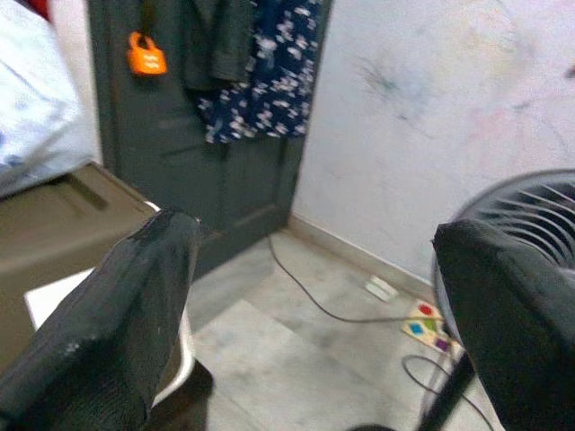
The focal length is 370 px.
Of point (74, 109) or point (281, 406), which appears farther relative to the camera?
point (281, 406)

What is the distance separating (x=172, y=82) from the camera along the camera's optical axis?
84.9 centimetres

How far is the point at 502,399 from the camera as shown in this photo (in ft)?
0.241

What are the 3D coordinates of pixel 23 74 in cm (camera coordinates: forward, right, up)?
(33.4, -24.0, 12.7)

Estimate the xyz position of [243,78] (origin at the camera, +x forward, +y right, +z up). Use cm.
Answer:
(87.9, -10.4, 32.4)

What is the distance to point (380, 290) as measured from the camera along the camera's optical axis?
1.335m

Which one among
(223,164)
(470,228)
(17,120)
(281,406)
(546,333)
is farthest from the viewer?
(223,164)

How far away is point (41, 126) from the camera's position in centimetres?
34.2

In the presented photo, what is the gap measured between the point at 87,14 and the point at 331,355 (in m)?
1.003

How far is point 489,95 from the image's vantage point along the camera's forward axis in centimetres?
103.5

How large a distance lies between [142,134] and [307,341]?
736 millimetres

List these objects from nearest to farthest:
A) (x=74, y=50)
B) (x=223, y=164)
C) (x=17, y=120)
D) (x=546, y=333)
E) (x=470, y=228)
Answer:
(x=546, y=333) → (x=470, y=228) → (x=17, y=120) → (x=74, y=50) → (x=223, y=164)

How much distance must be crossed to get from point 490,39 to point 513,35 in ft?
0.170

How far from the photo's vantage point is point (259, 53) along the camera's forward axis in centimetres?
95.0

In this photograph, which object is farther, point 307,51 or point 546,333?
point 307,51

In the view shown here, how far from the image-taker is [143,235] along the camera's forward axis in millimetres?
77

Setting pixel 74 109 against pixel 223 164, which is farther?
pixel 223 164

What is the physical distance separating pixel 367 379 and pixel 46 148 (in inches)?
37.94

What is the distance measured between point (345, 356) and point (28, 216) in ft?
3.079

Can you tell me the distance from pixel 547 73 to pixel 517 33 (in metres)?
0.130

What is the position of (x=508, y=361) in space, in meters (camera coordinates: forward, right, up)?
(0.071, 0.043, -0.029)

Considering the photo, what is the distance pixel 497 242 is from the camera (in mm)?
78

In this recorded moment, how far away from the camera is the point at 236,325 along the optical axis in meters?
1.096
